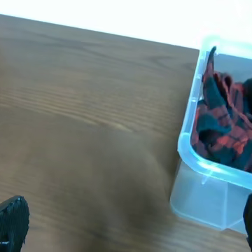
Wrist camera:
> Which way should I jog the tool to line it up with the plaid cloth near [232, 136], left or right?
Right.
> How far past the fingertips, in the pointing direction, is the plaid cloth near [232, 136]?
About 0.154 metres.
